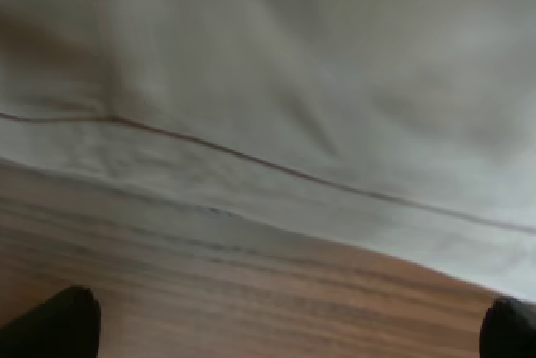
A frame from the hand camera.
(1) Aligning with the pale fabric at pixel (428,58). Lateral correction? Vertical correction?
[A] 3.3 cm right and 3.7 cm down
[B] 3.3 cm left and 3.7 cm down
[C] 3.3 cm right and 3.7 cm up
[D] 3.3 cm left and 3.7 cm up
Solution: C
